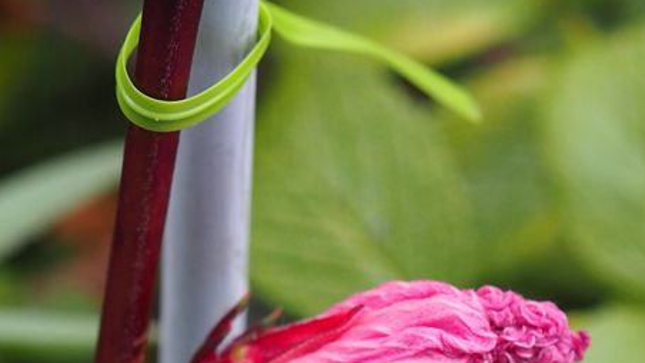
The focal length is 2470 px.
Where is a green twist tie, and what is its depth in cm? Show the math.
Pixel: (247, 67)
Edges: (114, 80), (460, 85)
Span in the image = sqrt((460 - 114)**2 + (85 - 80)**2) = 346 px
Real span ~ 4.4 cm
Depth = focal length * real span / span in the image = 2470 * 4.4 / 346 = 31.4 cm
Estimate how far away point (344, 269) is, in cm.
44.7
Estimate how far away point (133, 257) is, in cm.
30.2
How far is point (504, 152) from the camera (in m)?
0.536
